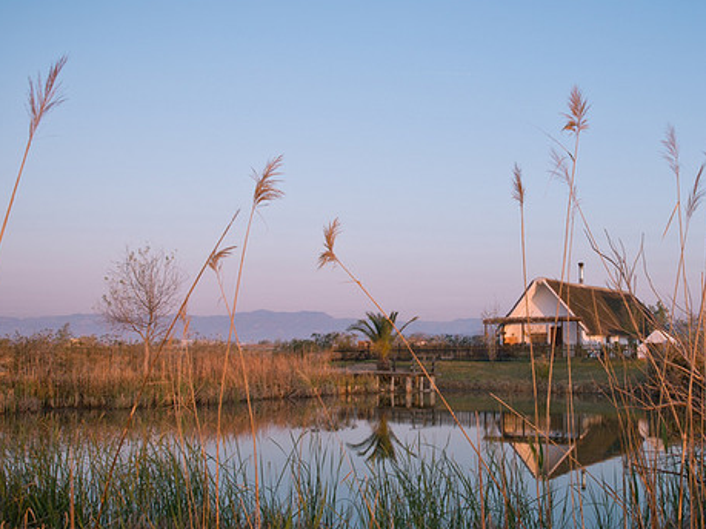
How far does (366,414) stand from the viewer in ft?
49.5

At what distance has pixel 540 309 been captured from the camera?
2995cm

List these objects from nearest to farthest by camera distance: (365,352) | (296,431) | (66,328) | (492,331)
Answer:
(296,431) → (66,328) → (365,352) → (492,331)

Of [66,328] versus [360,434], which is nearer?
[360,434]

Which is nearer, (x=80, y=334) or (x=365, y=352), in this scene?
(x=80, y=334)

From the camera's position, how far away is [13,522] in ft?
14.7

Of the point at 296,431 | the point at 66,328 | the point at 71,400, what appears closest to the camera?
the point at 296,431

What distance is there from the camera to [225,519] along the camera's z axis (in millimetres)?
4553

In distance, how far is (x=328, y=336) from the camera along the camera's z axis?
34779mm

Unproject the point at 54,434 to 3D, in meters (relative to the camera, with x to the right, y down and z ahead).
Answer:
(-2.78, 1.62, 7.48)

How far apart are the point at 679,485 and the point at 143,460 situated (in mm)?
3118

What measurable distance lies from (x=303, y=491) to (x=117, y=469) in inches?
48.3

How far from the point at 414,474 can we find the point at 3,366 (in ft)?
44.9

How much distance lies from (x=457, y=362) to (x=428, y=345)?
4.93 metres

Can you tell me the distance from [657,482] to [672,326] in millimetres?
661

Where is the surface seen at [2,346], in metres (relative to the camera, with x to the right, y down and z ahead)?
(-7.46, 1.79, 17.18)

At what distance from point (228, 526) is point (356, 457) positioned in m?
3.74

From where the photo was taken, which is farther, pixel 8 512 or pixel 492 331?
pixel 492 331

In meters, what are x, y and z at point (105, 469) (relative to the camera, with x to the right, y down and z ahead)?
(-1.60, 1.36, 5.15)

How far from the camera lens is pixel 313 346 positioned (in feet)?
94.1

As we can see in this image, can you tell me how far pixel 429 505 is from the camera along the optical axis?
4.14 meters

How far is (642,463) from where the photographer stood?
2486mm

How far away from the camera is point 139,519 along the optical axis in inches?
183
